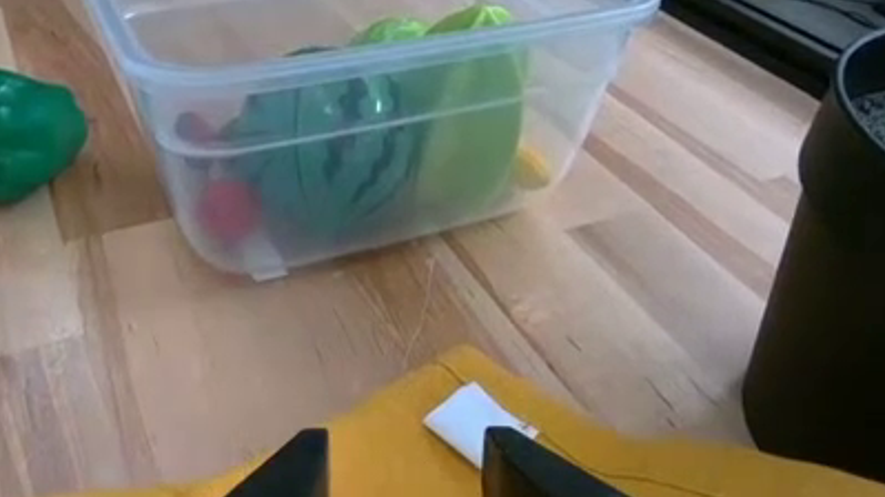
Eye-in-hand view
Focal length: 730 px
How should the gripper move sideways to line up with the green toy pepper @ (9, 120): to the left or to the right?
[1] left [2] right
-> 1
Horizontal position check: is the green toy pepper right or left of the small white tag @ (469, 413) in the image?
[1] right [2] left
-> 2
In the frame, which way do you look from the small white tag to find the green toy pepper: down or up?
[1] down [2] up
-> 2
